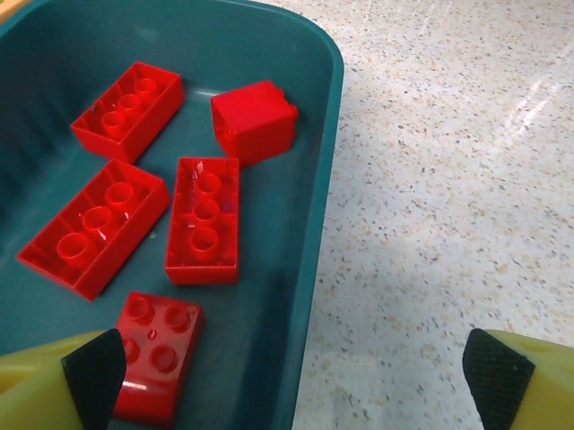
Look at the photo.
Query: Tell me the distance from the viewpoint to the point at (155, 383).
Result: approx. 0.132 m
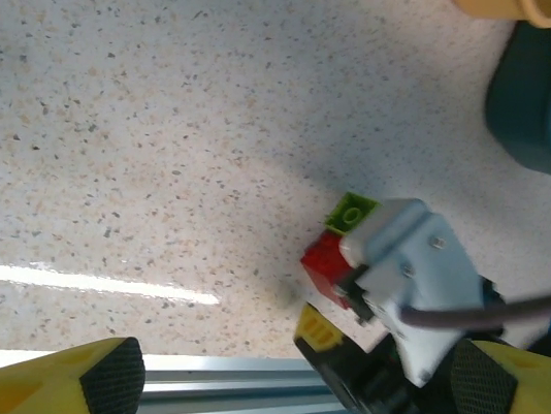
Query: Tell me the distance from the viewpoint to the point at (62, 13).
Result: approx. 0.176 m
